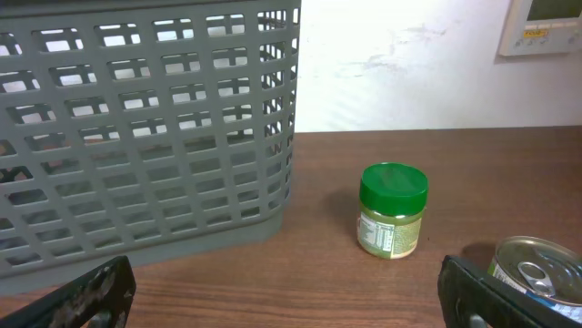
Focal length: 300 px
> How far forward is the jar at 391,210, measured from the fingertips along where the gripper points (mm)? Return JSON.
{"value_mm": 169}
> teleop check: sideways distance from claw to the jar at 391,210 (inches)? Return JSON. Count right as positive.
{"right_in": 3.9}
